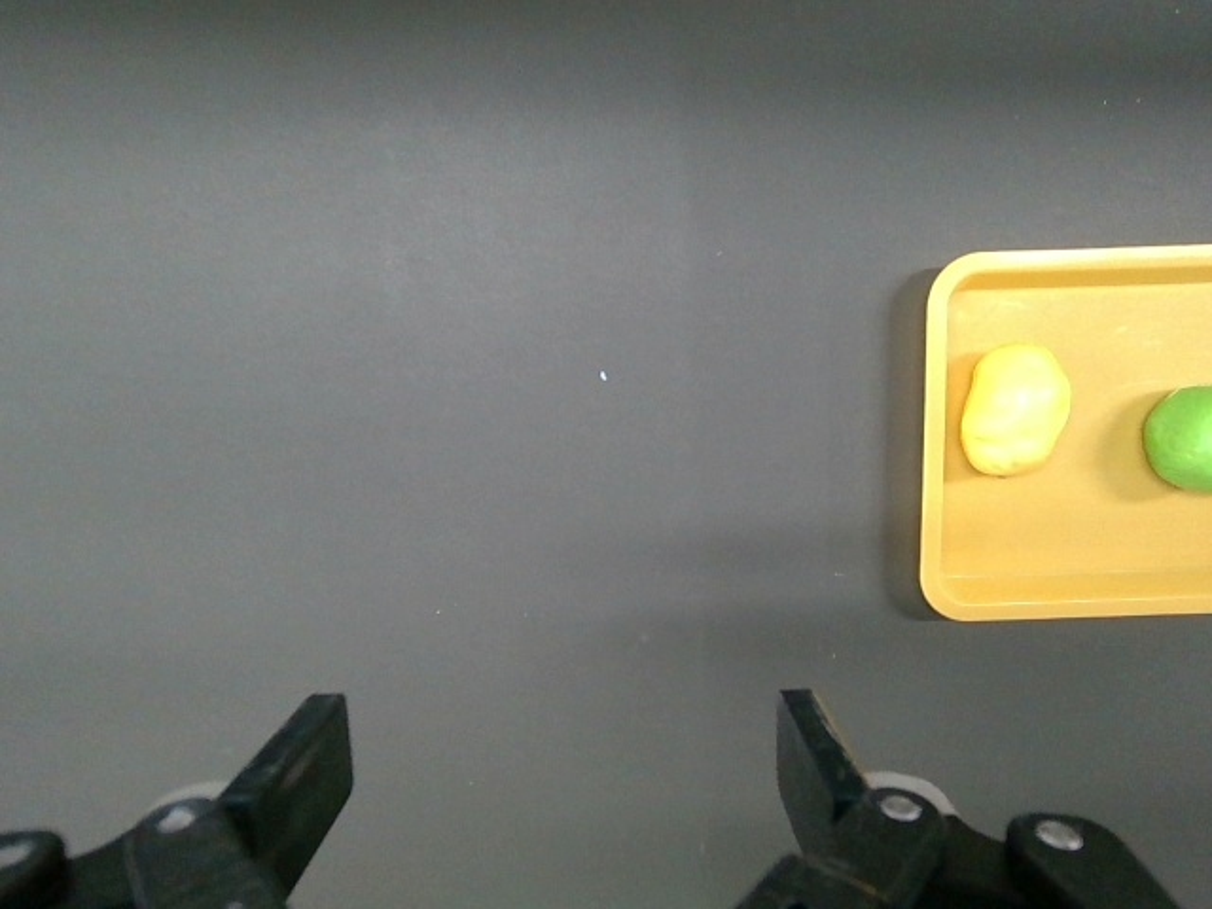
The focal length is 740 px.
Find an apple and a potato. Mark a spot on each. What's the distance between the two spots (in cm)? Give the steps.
Apple: pixel (1184, 436), depth ~ 50.2 cm
Potato: pixel (1015, 409), depth ~ 49.1 cm
Difference across the image ~ 12.4 cm
Depth difference = 50.2 - 49.1 = 1.1 cm
Distance = sqrt(difference across the image**2 + depth difference**2) = sqrt(12.4**2 + 1.1**2) = 12.4 cm
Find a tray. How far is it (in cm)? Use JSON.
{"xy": [947, 474], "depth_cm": 54.5}
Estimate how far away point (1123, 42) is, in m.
0.505
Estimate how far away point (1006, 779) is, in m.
0.582
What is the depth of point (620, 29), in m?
0.506
